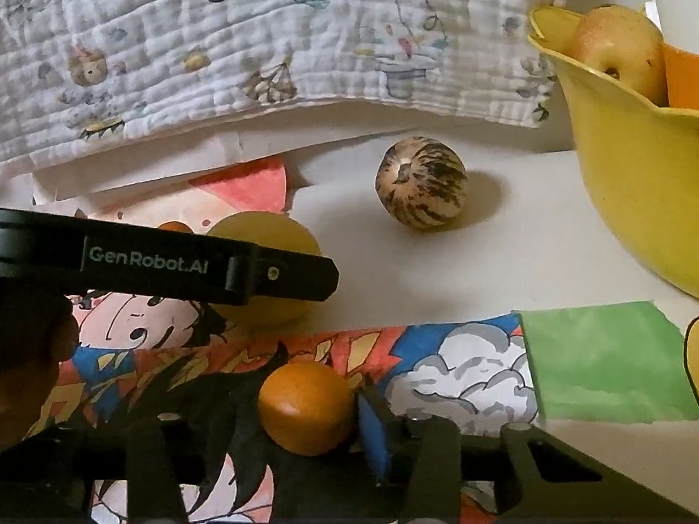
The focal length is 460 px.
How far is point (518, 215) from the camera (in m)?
0.230
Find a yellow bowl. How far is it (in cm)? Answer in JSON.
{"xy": [660, 172], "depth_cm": 11.6}
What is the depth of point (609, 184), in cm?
15.6
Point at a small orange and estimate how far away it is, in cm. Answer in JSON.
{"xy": [307, 409], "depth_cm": 14.6}
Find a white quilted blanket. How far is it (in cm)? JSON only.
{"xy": [121, 4], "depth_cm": 23.1}
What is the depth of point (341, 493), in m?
0.145
